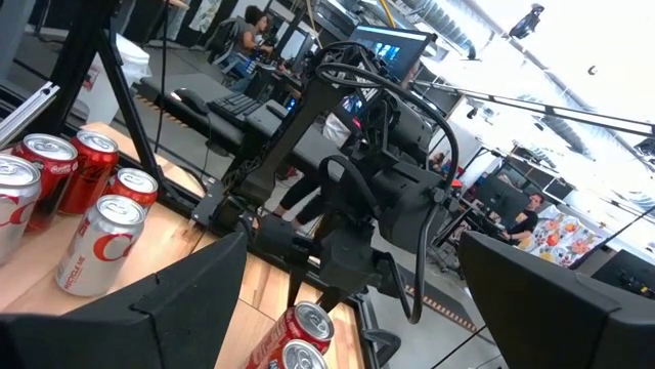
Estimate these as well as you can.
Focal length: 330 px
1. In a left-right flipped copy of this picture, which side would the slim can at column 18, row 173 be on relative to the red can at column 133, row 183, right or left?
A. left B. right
B
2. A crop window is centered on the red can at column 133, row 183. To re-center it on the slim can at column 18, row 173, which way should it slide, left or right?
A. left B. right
A
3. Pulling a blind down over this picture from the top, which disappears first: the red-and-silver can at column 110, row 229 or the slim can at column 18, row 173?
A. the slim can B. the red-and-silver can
A
